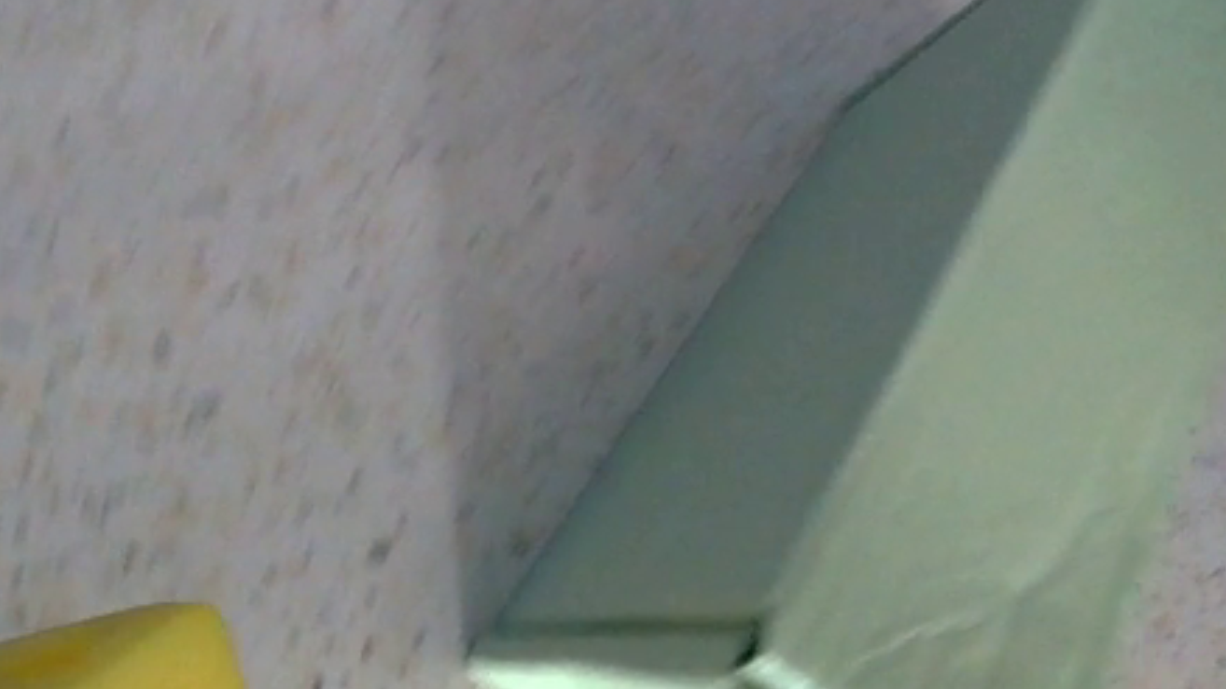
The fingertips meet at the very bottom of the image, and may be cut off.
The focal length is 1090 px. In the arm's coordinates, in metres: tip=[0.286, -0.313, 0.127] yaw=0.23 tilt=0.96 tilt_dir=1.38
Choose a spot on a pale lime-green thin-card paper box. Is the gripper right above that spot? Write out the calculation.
Pale lime-green thin-card paper box: at (829, 597)
Where the gripper would land: (652, 671)
Offset right in the image ≈ 0.012 m
Offset up in the image ≈ 0.007 m
Image right, in the arm's axes = (cos(yaw), sin(yaw)) = (cos(0.23), sin(0.23)) = (0.974, 0.228)
Image up, in the arm's axes = (-sin(yaw), cos(yaw)) = (-0.228, 0.974)
Move = offset right × image right + offset up × image up = 0.012 × (0.974, 0.228) + 0.007 × (-0.228, 0.974) = (0.010, 0.010) m
Goal = tip + move = (0.286, -0.313) + (0.010, 0.010) = (0.296, -0.303) m
Length of the move = √(0.010² + 0.010²) = 0.014 m
Lined up (within 0.02 m)? 0.014 < 0.02, so yes
